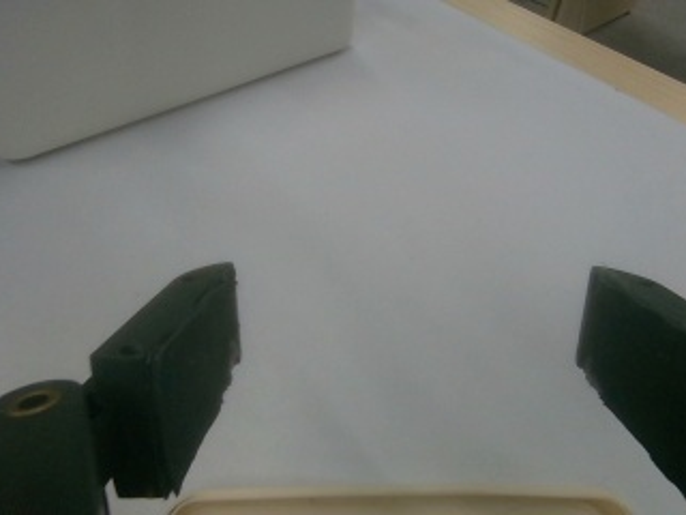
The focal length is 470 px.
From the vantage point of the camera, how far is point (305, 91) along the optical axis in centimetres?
33.5

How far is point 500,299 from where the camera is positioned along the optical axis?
8.93 inches

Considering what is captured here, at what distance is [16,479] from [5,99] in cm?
27.6

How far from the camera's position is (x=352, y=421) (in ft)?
0.631

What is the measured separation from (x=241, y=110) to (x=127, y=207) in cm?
10.4

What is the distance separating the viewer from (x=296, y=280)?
0.236m

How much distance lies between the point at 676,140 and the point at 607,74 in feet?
0.378

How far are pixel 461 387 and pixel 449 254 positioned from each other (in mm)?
73

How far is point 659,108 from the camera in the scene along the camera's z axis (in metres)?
0.347

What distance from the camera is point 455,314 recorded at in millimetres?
222

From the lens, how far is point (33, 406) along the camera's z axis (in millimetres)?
66

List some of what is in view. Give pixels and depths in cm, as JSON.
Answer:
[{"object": "bin", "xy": [127, 65], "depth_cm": 28.1}]

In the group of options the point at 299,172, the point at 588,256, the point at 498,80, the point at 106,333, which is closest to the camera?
the point at 106,333

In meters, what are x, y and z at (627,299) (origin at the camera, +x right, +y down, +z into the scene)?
(0.050, 0.007, 0.080)

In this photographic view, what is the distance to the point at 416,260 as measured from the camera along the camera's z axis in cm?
24.2

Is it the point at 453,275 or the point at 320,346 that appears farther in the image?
the point at 453,275

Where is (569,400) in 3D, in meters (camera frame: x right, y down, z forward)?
(0.097, 0.061, 0.194)

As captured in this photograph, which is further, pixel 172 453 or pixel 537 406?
pixel 537 406
